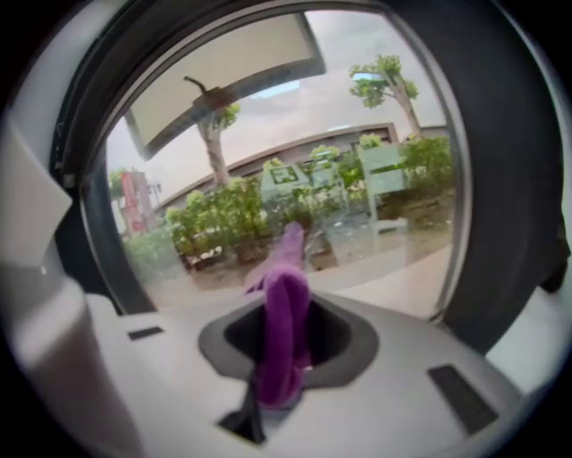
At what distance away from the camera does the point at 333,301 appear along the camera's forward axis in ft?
0.257

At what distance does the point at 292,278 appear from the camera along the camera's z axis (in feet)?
0.274

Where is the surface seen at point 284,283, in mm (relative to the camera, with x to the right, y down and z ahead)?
(-4, 37, 82)

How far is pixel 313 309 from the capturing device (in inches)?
3.37

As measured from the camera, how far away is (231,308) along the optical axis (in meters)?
0.070

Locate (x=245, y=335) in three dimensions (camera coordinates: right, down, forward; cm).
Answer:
(-2.7, 6.6, 6.6)

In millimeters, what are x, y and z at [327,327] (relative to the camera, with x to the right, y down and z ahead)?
(23, 63, 70)

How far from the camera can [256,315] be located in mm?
77

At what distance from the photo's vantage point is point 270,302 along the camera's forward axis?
0.080 metres

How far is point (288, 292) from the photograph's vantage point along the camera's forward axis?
8.2 centimetres

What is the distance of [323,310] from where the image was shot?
0.075 meters

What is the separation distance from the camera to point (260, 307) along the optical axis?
8.0 centimetres
